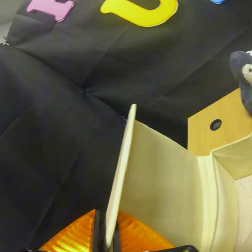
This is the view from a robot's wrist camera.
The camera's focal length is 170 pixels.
Taking depth into account, what's the distance between the surface at x=48, y=226 and the surface at x=221, y=64? No need to be exact. 1032mm
Which is further off, the surface at x=165, y=72 or the surface at x=16, y=212? The surface at x=165, y=72
Tell me how far it is between the surface at x=16, y=212 and the surface at x=165, y=72. No need to be exact. 898mm
What distance separates the surface at x=6, y=177 from the camera? No need to be exact. 433mm
Quick one: depth of the surface at x=238, y=112? No need to be exact. 524mm
